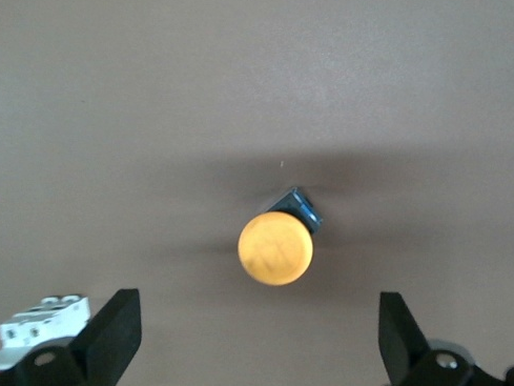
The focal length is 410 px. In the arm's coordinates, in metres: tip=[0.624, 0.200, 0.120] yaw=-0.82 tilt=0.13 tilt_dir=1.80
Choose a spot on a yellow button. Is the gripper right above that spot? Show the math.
Yellow button: at (274, 242)
Where the gripper would land: (279, 265)
Gap right in the image ≈ -0.003 m
Gap up in the image ≈ 0.012 m
Image right, in the arm's axes = (cos(yaw), sin(yaw)) = (cos(-0.82), sin(-0.82)) = (0.682, -0.731)
Image up, in the arm's axes = (-sin(yaw), cos(yaw)) = (0.731, 0.682)
Move = gap right × image right + gap up × image up = -0.003 × (0.682, -0.731) + 0.012 × (0.731, 0.682) = (0.007, 0.010) m
Goal = tip + move = (0.624, 0.200) + (0.007, 0.010) = (0.631, 0.210) m
Length of the move = √(0.007² + 0.010²) = 0.012 m
Lined up (within 0.02 m)? 0.012 < 0.02, so yes
